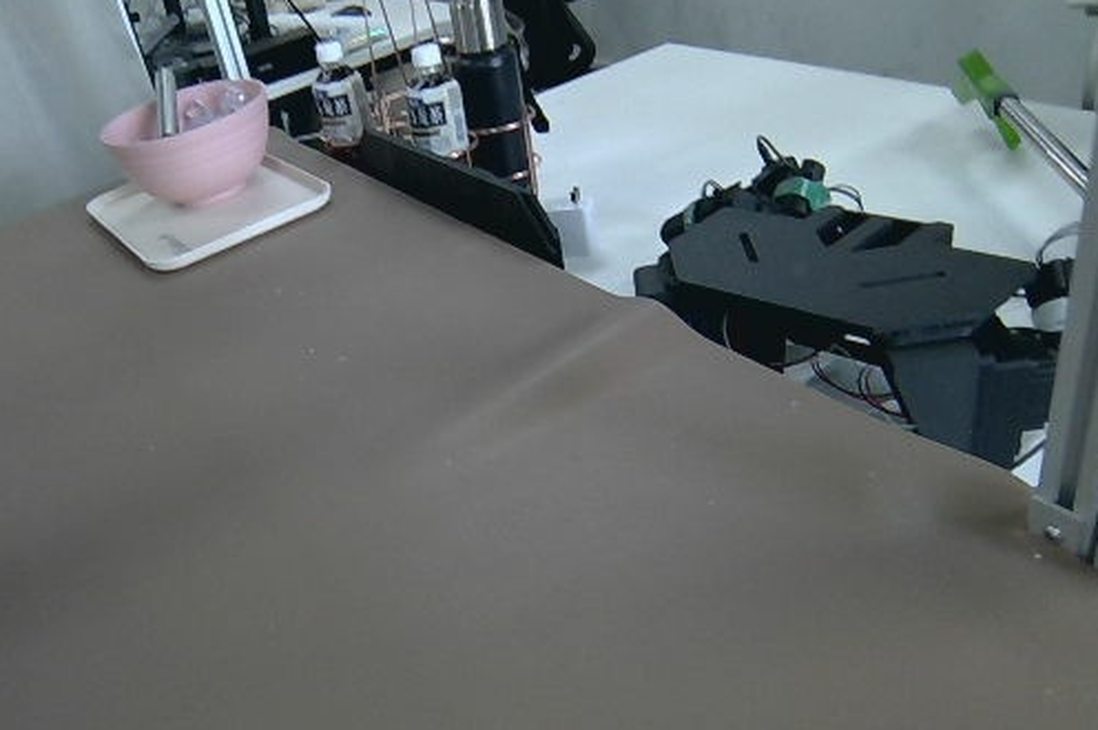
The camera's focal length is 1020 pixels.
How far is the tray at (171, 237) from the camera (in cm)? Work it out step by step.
Actual size: about 25.4 cm
Opposite edges: (113, 234), (327, 191)
Size in the image = sqrt((327 - 113)^2 + (234 - 191)^2) = 218 px
Distance = focal length * actual size / size in the image = 1020 * 25.4 / 218 = 118.8 cm
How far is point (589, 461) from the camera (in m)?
0.642
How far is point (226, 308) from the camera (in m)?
0.954
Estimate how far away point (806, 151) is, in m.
1.186
